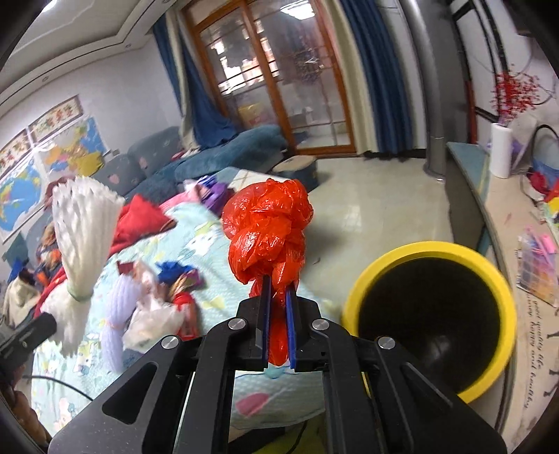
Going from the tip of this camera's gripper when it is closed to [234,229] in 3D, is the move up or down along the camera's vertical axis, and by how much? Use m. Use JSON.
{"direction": "up", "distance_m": 0.037}

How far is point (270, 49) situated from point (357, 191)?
73.08 inches

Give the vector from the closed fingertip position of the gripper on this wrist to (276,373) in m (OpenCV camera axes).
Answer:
(-0.002, 0.105, 0.046)

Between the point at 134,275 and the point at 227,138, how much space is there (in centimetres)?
215.0

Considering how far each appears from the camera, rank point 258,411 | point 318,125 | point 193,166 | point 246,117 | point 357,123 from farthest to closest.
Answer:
point 246,117, point 318,125, point 193,166, point 357,123, point 258,411

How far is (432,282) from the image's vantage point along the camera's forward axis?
11.96 inches

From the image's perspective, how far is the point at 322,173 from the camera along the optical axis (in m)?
1.860

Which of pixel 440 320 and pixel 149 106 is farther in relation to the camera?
pixel 149 106

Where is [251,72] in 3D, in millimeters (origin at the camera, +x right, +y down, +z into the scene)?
(-304, -1832, 2007)

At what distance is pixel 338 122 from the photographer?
1997mm

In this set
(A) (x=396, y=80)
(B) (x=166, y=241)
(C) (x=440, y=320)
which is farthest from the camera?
(A) (x=396, y=80)

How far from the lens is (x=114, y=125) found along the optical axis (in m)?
2.088

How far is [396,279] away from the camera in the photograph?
0.315 metres

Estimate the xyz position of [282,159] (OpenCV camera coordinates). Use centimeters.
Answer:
(5.7, -78.4, 231.7)

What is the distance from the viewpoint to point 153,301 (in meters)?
0.222

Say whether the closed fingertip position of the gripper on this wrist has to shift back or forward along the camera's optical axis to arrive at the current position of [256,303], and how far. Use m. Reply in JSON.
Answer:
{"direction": "back", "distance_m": 0.035}

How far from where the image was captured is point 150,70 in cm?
225.3

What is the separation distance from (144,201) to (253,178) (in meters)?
0.584

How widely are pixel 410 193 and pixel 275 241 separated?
1.466 meters

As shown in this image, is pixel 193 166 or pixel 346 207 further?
pixel 193 166

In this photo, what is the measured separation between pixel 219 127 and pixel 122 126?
5.081ft

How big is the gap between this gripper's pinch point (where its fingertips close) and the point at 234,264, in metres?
0.031

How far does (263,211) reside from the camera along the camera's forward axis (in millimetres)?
138

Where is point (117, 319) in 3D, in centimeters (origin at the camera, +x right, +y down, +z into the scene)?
(-20.5, 11.6, 20.0)

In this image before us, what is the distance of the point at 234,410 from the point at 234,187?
0.958 meters

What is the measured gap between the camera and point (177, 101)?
2.132 metres

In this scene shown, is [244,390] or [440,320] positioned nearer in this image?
[244,390]
